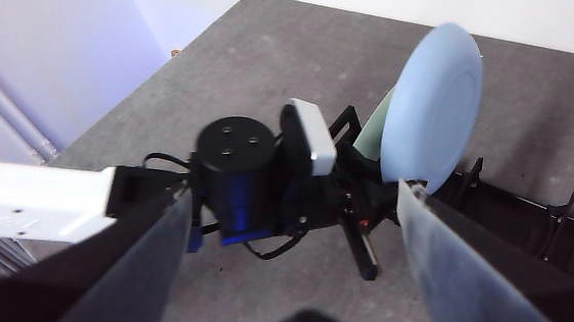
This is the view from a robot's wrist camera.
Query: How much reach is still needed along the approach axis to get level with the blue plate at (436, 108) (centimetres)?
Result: Approximately 26.3 cm.
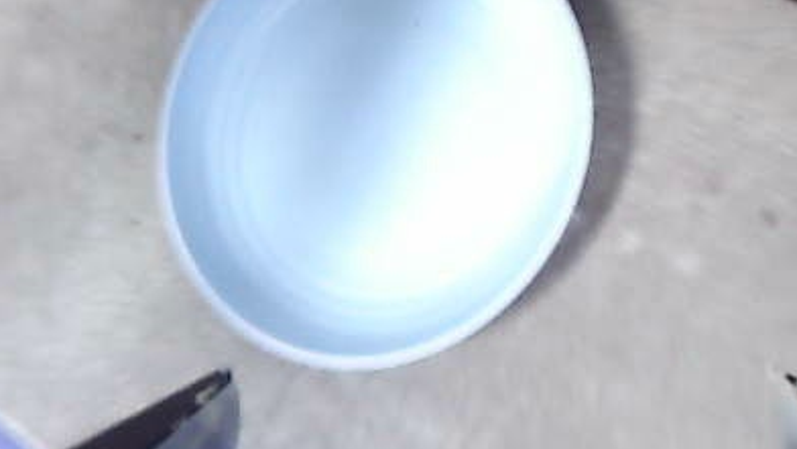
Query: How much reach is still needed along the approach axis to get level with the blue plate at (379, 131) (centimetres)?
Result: Approximately 27.9 cm.
